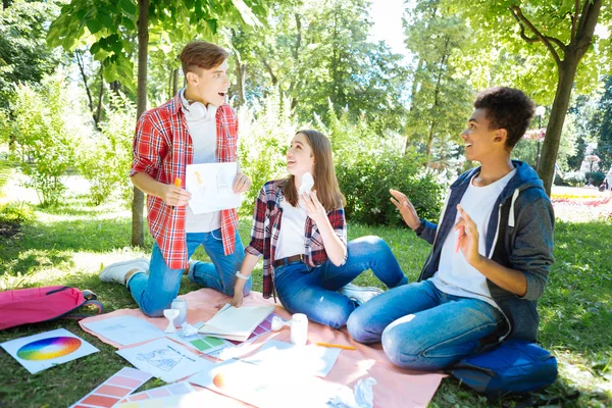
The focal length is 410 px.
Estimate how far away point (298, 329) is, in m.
2.742
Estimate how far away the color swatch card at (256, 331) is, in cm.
305.2
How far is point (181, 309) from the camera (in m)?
2.998
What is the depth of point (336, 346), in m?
2.748
